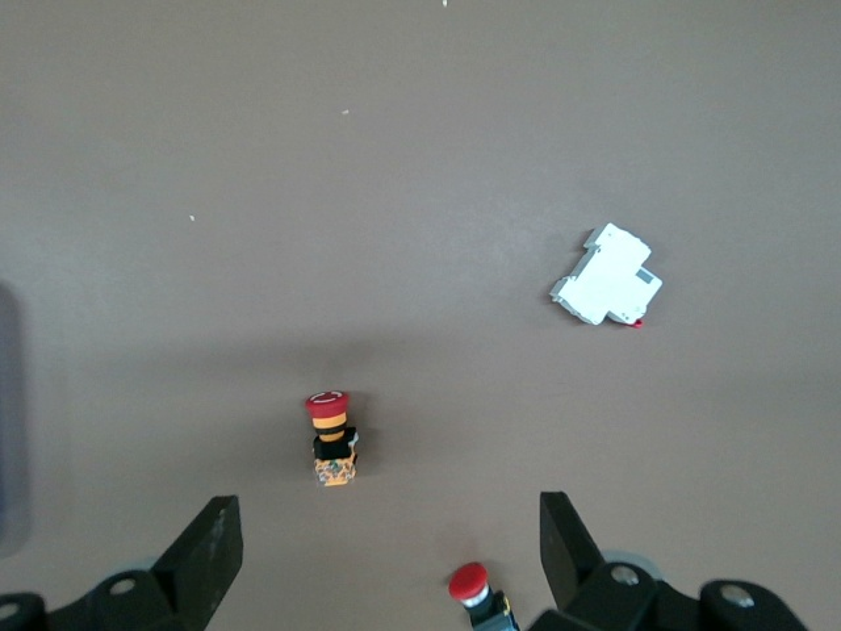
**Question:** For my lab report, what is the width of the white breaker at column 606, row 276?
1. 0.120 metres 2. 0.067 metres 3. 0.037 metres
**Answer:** 2

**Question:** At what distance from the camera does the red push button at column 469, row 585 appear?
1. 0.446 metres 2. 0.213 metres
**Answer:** 1

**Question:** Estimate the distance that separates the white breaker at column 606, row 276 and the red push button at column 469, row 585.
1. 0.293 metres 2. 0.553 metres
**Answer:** 1

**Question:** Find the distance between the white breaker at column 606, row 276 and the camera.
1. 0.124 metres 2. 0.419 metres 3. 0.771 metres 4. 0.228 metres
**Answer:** 2

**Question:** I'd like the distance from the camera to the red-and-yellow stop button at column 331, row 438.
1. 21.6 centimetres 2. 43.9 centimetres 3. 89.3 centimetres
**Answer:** 2

